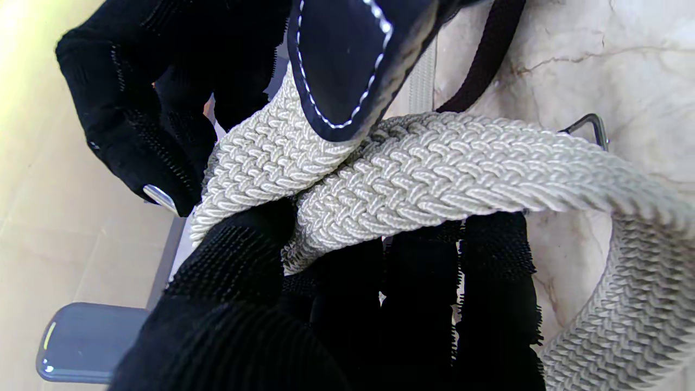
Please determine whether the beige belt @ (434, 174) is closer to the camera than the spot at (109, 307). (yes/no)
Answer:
yes
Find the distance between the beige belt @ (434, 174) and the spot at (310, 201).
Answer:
38 mm
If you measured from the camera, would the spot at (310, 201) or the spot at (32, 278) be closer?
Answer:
the spot at (310, 201)
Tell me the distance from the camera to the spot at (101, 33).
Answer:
95 mm
